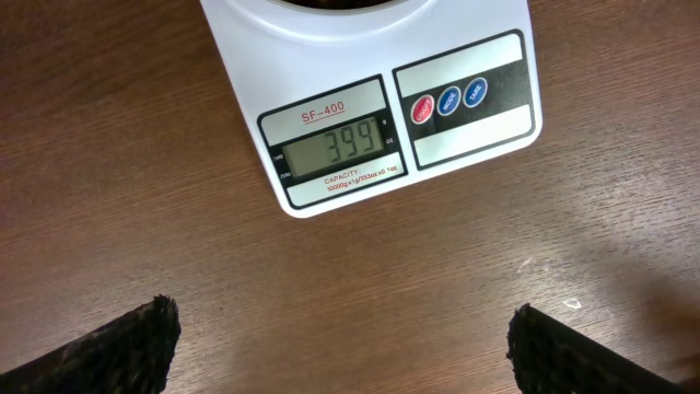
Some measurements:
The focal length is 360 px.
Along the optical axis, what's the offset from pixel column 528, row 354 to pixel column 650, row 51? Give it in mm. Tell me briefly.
113 millimeters farther.

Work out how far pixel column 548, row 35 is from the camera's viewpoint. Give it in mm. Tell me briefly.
Its depth is about 199 millimeters.

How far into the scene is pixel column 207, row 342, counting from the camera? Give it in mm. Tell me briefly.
Roughly 233 millimeters.

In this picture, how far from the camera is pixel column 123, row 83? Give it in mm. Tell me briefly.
Somewhere near 198 millimeters.

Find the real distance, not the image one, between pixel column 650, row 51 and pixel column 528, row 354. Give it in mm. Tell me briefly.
About 210 millimeters apart.

